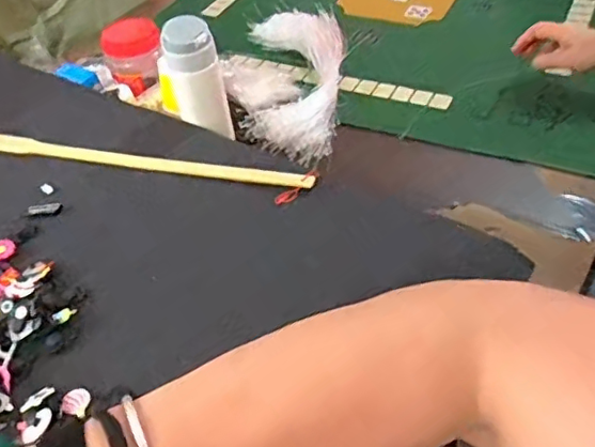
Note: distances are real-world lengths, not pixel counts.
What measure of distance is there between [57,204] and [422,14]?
0.840m

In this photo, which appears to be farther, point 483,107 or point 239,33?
point 239,33

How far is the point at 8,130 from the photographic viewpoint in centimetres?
80.3

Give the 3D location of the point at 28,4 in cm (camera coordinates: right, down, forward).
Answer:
(-54.5, -44.3, 120.2)

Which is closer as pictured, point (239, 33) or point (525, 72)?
point (525, 72)

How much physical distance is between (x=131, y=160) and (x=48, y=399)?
0.321 m

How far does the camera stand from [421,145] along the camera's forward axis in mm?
905

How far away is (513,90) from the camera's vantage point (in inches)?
36.69

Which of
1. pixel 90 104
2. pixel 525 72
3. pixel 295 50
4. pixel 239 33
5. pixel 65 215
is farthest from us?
pixel 239 33

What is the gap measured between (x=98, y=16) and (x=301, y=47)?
44.9 cm

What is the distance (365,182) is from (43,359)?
1.666 feet

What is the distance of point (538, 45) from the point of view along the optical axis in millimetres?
912

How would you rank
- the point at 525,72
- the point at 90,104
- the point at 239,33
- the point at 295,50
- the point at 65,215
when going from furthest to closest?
the point at 239,33
the point at 295,50
the point at 525,72
the point at 90,104
the point at 65,215

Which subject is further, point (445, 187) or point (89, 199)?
point (445, 187)

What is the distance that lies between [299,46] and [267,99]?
0.197m

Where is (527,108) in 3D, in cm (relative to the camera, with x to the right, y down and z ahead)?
(34.4, -17.2, 92.3)

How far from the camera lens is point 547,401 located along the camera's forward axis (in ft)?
0.783

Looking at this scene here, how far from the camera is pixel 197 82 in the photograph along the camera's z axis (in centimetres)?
73.3

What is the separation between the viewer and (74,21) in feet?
3.811

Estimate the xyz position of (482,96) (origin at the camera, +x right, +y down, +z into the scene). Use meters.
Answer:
(0.284, -0.195, 0.944)

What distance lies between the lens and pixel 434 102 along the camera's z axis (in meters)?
0.961

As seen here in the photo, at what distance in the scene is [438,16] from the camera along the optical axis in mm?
1228

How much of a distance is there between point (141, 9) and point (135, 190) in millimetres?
753
